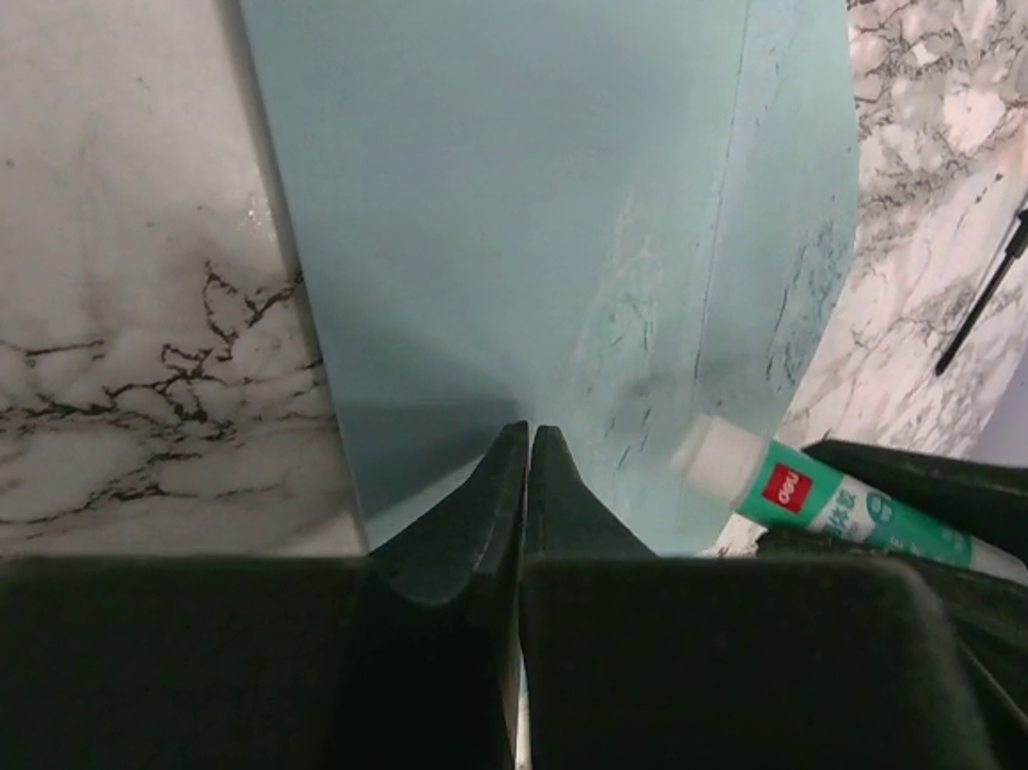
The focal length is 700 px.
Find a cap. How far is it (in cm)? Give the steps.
Position in the image: (719, 455)
Endpoints: (684, 440), (755, 473)
Apparent span = √((755 − 684)² + (473 − 440)²) = 78 px
True span ≈ 1.7 cm
Distance from the camera = focal length × true span / apparent span = 700 × 1.7 / 78 = 15.3 cm
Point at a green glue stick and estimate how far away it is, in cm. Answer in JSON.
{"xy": [774, 485], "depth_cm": 15.2}
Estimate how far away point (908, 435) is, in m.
0.461
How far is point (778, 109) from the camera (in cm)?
18.1
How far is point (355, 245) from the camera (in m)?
0.112
